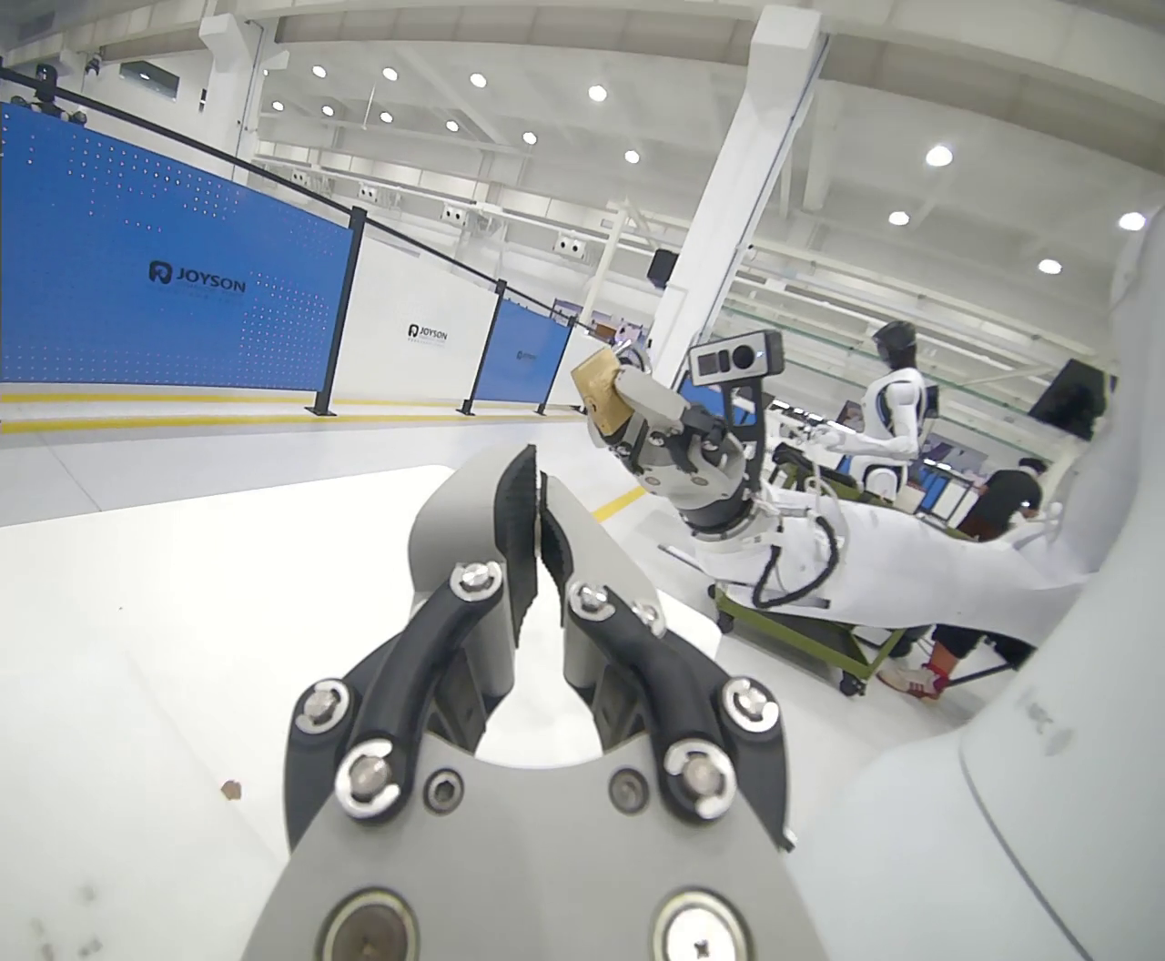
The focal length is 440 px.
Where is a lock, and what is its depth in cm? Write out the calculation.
Pixel: (599, 391)
Edges: (589, 358), (622, 426)
Apparent size = √((622 − 589)² + (426 − 358)²) = 76 px
Actual size ≈ 4.5 cm
Depth = focal length × actual size ÷ apparent size = 440 × 4.5 ÷ 76 = 26.1 cm
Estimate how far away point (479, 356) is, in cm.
367.8
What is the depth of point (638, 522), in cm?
285.5
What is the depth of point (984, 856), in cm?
14.3
